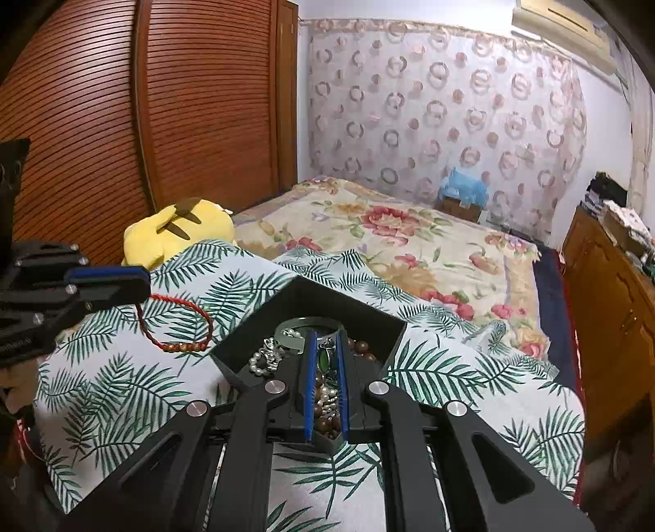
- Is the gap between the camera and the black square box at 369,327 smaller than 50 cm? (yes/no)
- yes
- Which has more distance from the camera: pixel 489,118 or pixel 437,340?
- pixel 489,118
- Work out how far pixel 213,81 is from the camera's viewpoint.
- roughly 71.0 cm
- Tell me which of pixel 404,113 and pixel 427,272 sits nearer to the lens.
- pixel 427,272
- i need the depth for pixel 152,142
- roughly 62.3 cm
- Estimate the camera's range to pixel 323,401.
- roughly 18.5 cm
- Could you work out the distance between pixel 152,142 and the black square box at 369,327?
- roughly 90.5 cm
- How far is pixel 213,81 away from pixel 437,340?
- roughly 112.6 cm
